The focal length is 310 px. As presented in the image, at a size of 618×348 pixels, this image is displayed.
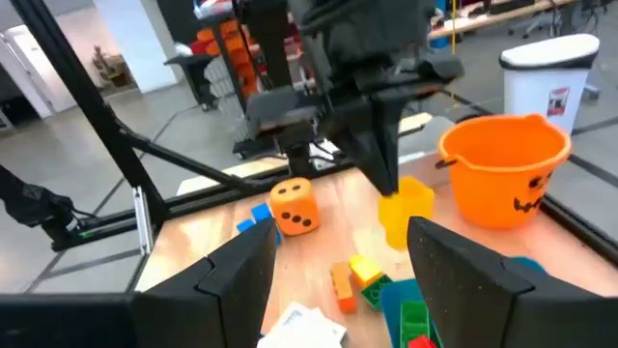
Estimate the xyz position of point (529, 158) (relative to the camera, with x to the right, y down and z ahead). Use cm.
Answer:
(34.3, -2.8, 48.2)

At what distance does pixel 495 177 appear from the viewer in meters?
0.41

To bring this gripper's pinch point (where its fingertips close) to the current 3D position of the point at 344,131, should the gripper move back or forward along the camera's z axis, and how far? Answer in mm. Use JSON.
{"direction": "forward", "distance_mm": 142}

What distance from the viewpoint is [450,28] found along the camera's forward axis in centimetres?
202.4

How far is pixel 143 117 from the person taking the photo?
4.53 meters

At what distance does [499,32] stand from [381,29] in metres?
5.33

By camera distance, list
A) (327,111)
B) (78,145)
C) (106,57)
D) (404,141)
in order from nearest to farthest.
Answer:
(327,111) < (404,141) < (78,145) < (106,57)

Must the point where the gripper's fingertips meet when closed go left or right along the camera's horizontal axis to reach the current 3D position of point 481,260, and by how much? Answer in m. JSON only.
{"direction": "right", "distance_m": 0.029}

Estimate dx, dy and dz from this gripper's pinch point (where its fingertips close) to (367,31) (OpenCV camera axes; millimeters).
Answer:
(26, -111, 90)

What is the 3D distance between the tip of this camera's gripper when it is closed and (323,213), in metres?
0.53

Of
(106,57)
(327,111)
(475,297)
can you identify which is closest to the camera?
(475,297)

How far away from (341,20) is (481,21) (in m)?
2.27

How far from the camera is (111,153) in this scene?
2.134ft

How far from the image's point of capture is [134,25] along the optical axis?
458.1cm

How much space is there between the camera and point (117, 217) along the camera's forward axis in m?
0.79

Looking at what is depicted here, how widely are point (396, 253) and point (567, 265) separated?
0.726 feet

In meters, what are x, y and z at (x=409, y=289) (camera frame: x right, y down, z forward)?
(0.121, 0.137, 0.376)

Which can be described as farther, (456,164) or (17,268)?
(17,268)

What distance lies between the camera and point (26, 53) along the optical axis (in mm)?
4611

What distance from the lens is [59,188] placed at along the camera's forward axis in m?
3.31

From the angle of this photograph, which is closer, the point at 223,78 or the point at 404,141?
the point at 404,141

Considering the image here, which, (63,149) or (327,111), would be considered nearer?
(327,111)

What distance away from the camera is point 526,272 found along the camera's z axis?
0.07 metres

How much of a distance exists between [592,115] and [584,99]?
0.29 meters

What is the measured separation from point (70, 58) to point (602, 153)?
248.1 centimetres

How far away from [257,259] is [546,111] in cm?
226.7

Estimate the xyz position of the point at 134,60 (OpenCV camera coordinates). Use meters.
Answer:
(-2.746, -1.806, 4.828)
